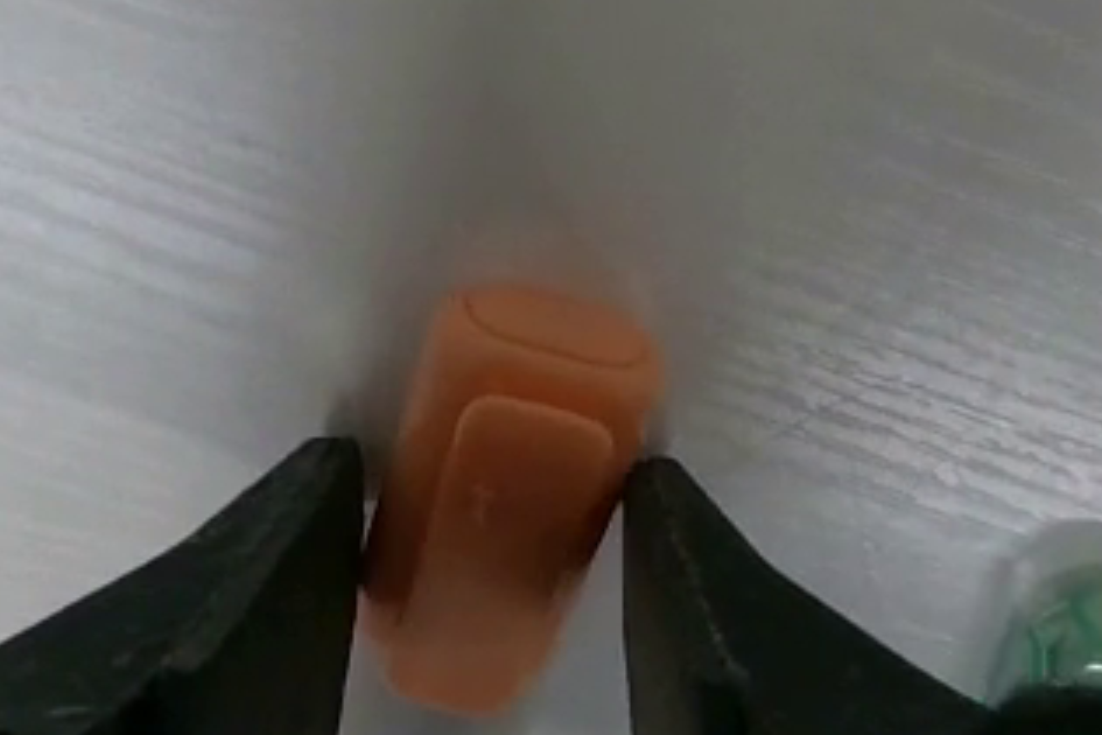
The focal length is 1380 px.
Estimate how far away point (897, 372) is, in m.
0.14
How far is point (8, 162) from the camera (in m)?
0.14
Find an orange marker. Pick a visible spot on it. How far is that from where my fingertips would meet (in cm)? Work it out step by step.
Where the fingertips would meet: at (482, 470), depth ≈ 14.9 cm
Orange marker: at (533, 383), depth ≈ 13.1 cm
Forward = object depth - fingertip depth = 13.1 - 14.9 = -1.8 cm
Right of the fingertips ≈ 0.6 cm
Down from the fingertips ≈ -1.0 cm
Distance = sqrt(forward^2 + right^2 + down^2) = sqrt((-1.8)^2 + 0.6^2 + (-1.0)^2) = 2.1 cm
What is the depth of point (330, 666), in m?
0.13
